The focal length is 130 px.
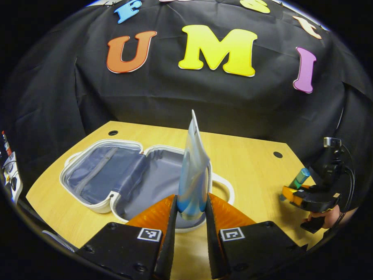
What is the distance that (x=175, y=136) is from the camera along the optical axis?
0.607 m

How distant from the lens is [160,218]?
0.087 metres

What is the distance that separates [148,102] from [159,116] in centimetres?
10.3

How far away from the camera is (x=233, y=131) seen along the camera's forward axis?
2.064 ft

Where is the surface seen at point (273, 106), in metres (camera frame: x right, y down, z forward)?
(0.414, -0.186, 0.500)

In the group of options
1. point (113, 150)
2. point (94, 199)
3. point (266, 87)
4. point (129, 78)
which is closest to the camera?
point (94, 199)

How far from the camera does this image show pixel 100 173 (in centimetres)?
29.2

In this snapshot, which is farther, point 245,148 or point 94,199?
point 245,148

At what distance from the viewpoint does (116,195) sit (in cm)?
23.1

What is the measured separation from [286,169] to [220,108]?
0.428 metres

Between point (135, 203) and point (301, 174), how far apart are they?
42.4 cm

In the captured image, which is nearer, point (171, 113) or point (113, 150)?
point (113, 150)

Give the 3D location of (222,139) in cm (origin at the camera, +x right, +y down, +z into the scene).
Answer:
(17.3, -0.4, 60.6)

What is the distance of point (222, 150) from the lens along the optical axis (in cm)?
52.3

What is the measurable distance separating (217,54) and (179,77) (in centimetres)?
20.5

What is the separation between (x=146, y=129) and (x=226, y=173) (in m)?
0.465

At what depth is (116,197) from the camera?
22.7 cm

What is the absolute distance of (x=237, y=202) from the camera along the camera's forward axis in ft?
0.966

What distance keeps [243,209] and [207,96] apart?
514mm

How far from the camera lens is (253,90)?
48.1 cm

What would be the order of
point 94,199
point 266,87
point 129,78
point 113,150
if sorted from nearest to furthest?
point 94,199 → point 113,150 → point 266,87 → point 129,78

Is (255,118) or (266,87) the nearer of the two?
(266,87)

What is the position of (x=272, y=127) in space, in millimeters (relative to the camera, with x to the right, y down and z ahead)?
(450, -71, 569)
